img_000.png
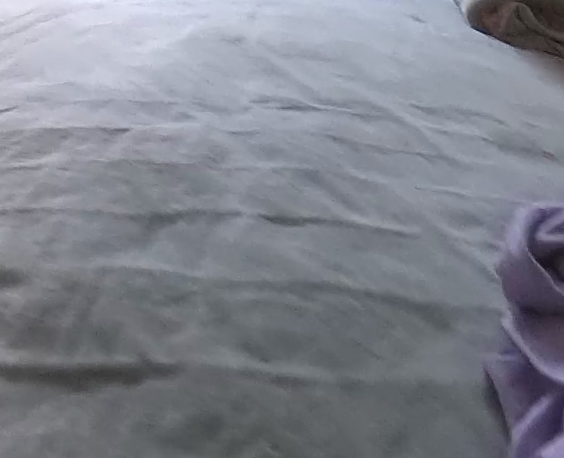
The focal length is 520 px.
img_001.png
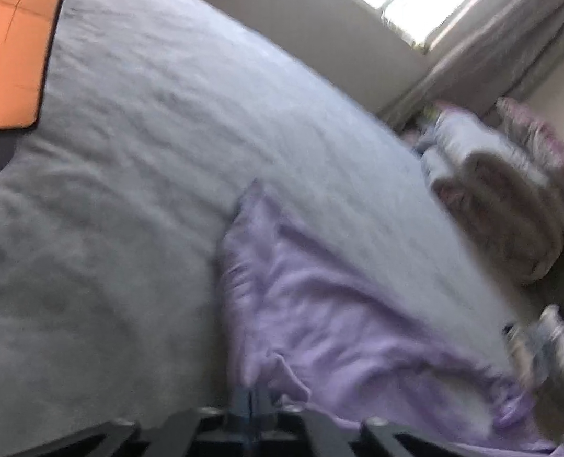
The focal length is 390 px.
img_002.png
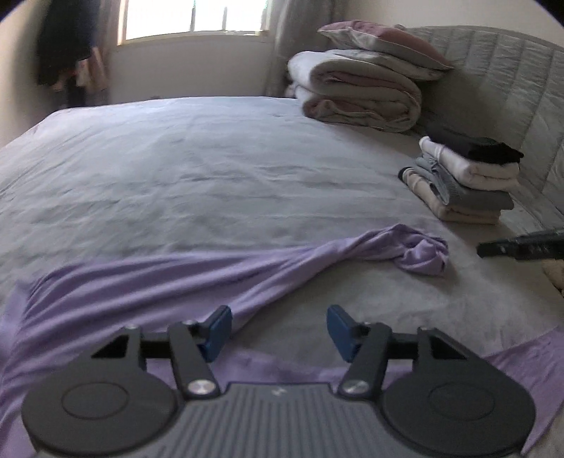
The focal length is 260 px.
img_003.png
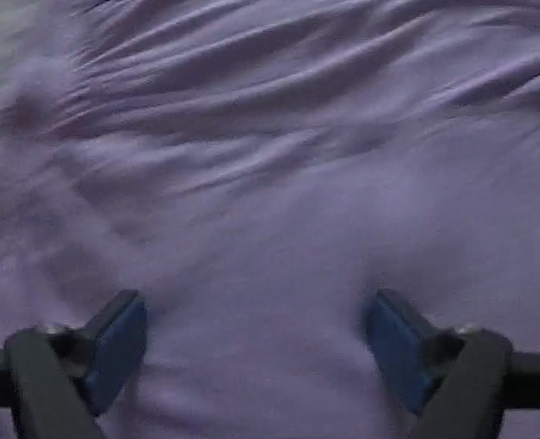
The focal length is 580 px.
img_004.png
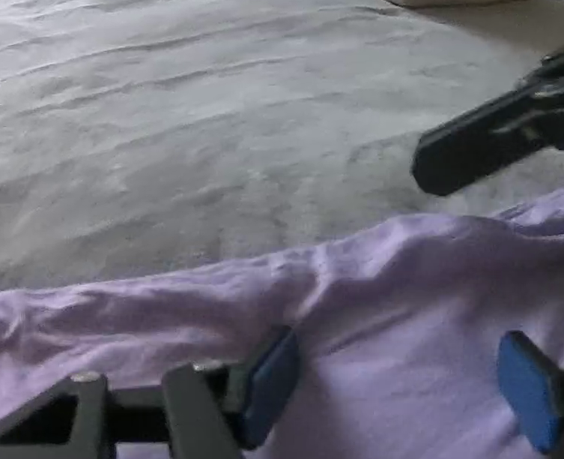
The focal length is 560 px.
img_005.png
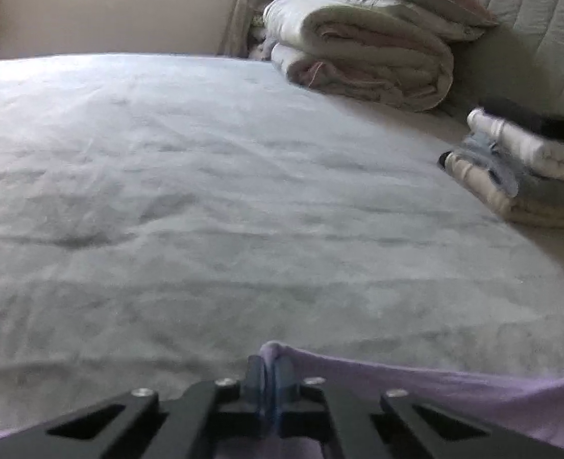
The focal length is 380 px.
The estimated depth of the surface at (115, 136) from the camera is 16.3 in.
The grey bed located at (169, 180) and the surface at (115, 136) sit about 5.5 in from each other.
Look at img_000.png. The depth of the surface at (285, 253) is 10.6 in.
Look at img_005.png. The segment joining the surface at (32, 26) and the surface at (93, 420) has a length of 99.2 in.
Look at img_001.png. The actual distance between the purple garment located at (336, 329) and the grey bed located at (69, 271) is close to 7.5 in.
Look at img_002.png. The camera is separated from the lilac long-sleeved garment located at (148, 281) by 9.2 in.
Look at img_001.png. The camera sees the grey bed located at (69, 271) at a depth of 7.0 in.
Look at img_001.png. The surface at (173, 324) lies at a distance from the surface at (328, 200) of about 12.8 in.
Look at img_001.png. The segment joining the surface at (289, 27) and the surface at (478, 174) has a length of 67.3 in.
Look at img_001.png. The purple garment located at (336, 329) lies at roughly 11.2 in from the camera.
